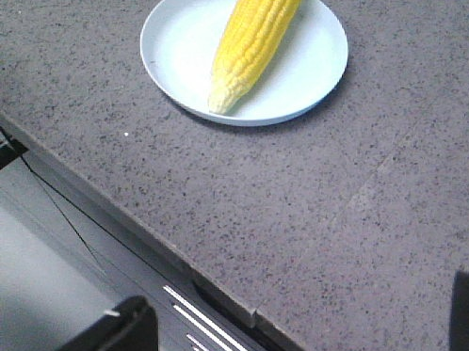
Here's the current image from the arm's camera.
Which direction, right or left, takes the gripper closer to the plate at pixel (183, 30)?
left

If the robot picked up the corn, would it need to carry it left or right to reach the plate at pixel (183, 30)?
left

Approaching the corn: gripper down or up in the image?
up

